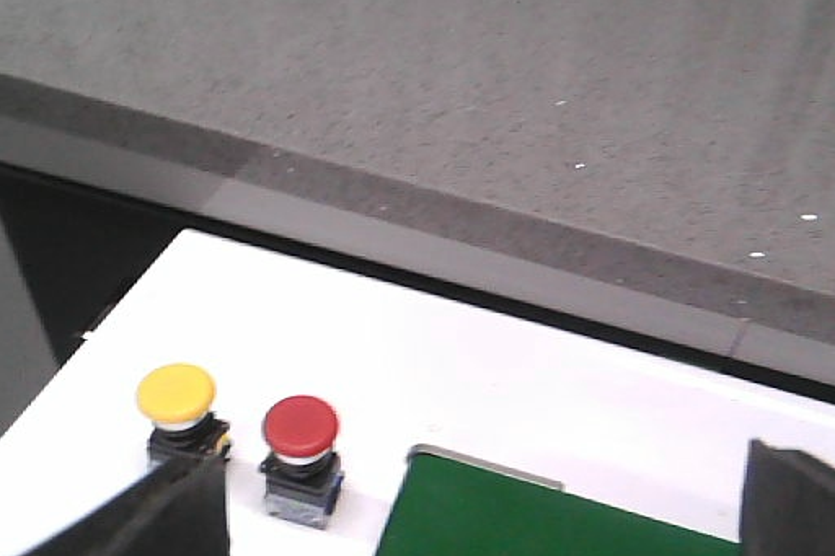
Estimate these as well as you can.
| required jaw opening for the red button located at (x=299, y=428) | 3.7 cm |
